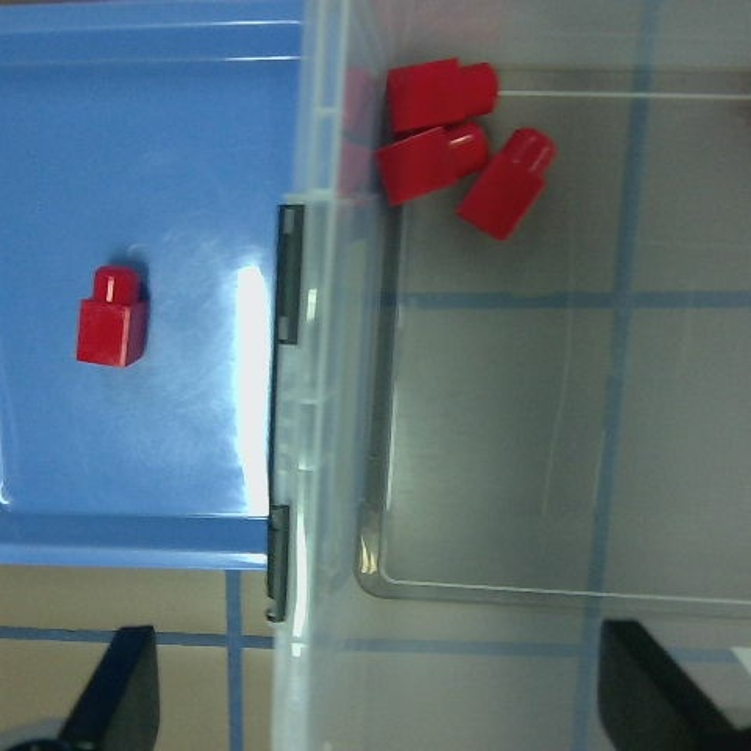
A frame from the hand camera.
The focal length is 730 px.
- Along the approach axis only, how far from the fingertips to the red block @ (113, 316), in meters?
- About 0.274 meters.
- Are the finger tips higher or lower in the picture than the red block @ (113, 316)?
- Lower.
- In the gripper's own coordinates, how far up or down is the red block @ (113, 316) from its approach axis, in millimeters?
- Up 63 millimeters.
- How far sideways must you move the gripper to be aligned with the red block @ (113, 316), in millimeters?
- Left 134 millimeters.
